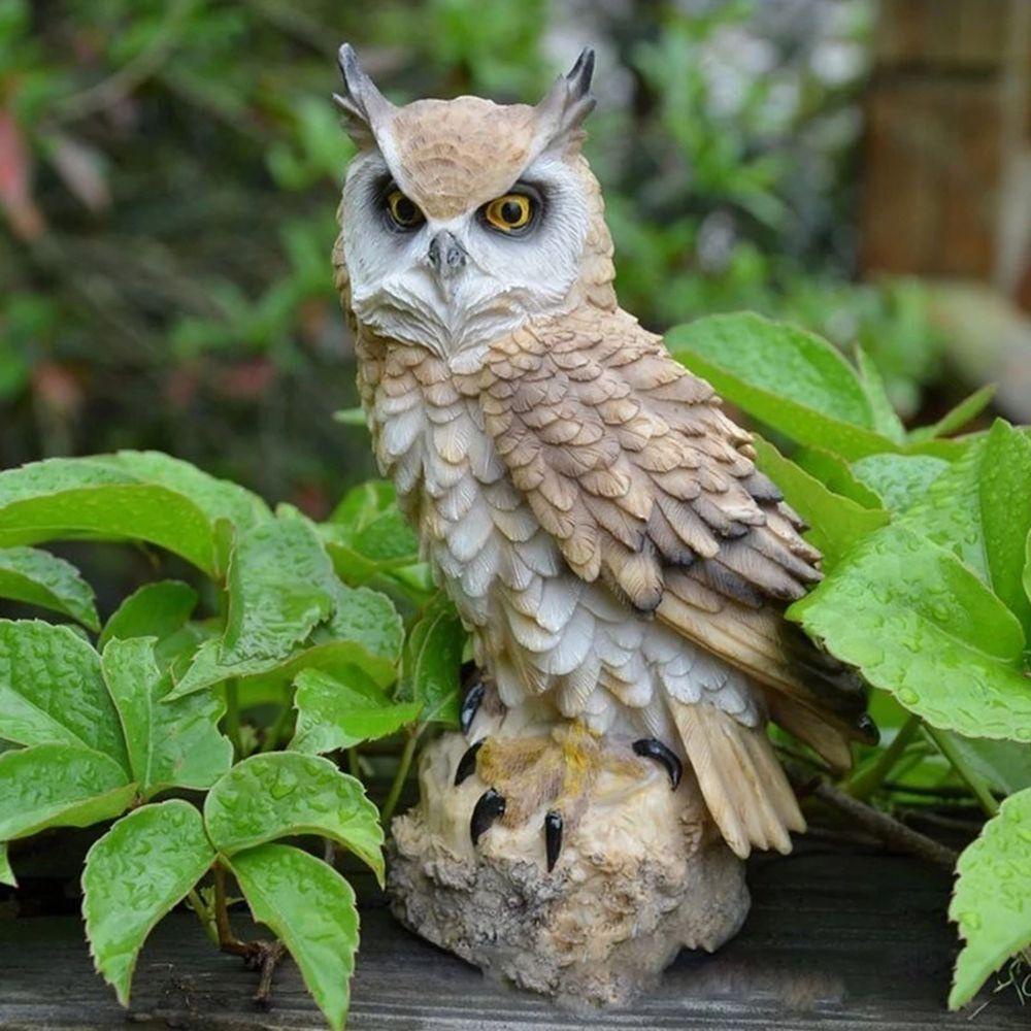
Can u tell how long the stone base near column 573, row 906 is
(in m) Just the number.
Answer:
0.090
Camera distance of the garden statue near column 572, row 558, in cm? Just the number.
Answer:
53.5
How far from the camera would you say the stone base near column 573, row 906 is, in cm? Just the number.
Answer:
54.2
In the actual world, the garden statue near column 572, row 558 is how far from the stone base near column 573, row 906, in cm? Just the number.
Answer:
8.7
